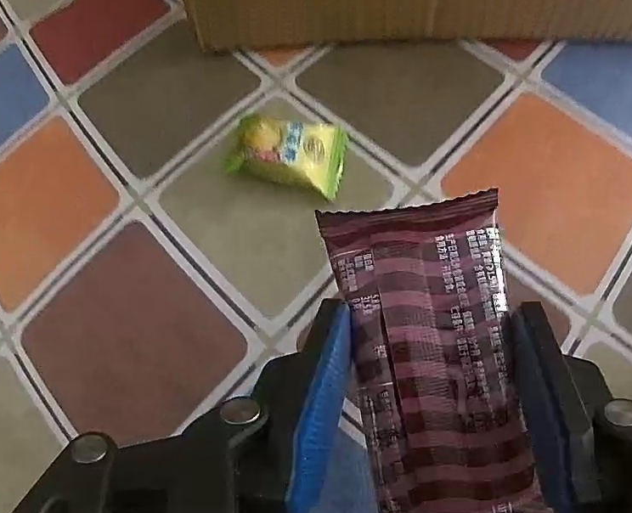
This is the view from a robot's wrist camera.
Q: I'm trying to figure out if the point at (347, 268) or the point at (442, 127) is closer to the camera. Which? Use a full sentence.
A: Between the point at (347, 268) and the point at (442, 127), the lens is nearest to the point at (347, 268).
Q: How far away from the viewer does the point at (379, 413) sit (centimeters)? No need to be exact. Use a full sentence.
A: In camera coordinates, the point at (379, 413) has a depth of 12 cm.
Q: Depth estimate for the point at (513, 19), please. [centimeters] No need to be exact. Use a full sentence.
A: The point at (513, 19) sits 19 cm from the camera.
Q: Give me the depth of the point at (339, 185). [centimeters] No need to be exact. Use a full sentence.
A: The estimated depth of the point at (339, 185) from the camera is 19 cm.
Q: The point at (482, 373) is how far from the camera (centimeters)? No need to be exact. Use a full sentence.
A: The point at (482, 373) has a depth from the camera of 11 cm.
Q: distance from the point at (211, 262) to the point at (339, 185) (centimeters)? No need to be exact. Use a full sentence.
A: The estimated distance from the point at (339, 185) to the point at (211, 262) is 5 cm.
Q: How much distance separates the camera from the point at (211, 262) (centimeters)? No need to be exact. Use a full sentence.
A: From the viewpoint of this photo, the point at (211, 262) is 18 cm away.
